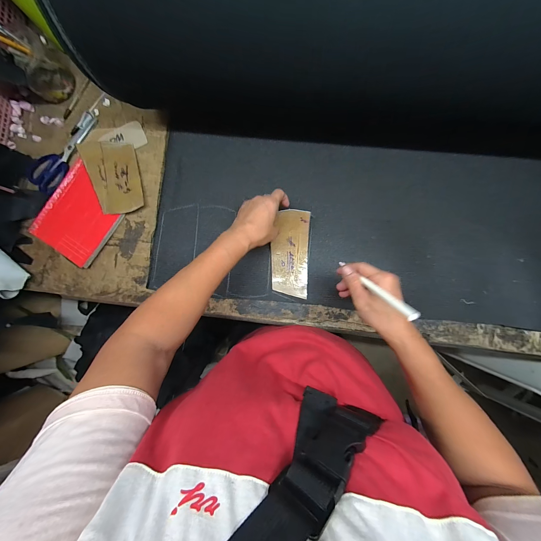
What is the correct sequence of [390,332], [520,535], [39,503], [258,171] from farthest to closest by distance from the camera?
[258,171], [390,332], [520,535], [39,503]

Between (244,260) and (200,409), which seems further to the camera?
(244,260)

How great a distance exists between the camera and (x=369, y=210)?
1.501ft

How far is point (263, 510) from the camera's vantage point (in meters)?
0.148

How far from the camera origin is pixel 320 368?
294mm

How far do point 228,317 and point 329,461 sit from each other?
12.77 inches

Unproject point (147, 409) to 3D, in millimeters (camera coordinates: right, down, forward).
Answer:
(-115, 130, 220)

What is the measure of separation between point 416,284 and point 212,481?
1.428 ft

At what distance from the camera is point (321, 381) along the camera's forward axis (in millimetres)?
279

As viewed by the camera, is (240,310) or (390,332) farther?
(240,310)

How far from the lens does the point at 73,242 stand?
1.559 feet

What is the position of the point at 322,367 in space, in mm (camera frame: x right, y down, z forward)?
(66, 122, 296)

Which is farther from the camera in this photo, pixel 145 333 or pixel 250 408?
pixel 145 333

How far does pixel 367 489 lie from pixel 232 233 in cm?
30.3

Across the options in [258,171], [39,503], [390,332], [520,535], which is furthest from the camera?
[258,171]

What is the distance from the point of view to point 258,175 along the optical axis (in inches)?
18.32

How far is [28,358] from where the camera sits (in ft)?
2.667

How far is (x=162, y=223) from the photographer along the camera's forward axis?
0.482 metres

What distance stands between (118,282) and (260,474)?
46.2cm

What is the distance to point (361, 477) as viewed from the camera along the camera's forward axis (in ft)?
0.567

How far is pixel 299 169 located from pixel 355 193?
120mm

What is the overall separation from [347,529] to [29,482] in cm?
20.0

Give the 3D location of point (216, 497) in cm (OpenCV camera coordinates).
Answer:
(-3.4, 14.4, 15.0)
